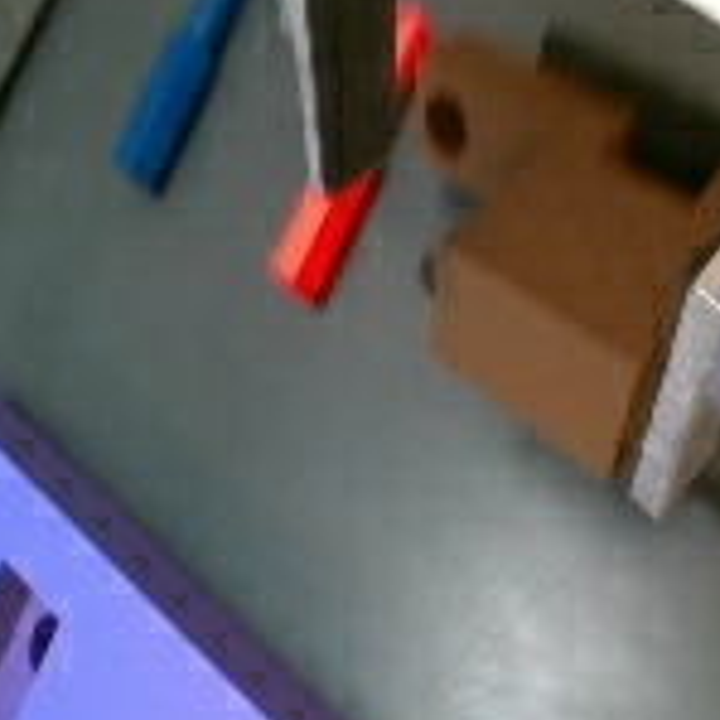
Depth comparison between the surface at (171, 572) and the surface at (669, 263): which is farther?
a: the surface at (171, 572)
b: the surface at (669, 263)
a
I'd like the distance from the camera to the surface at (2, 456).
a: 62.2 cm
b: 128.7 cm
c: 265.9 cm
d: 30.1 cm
d
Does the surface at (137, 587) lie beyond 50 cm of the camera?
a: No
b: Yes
a
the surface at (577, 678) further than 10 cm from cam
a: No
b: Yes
b
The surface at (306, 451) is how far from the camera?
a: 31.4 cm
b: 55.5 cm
a
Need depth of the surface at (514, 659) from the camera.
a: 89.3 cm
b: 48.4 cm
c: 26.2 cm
c
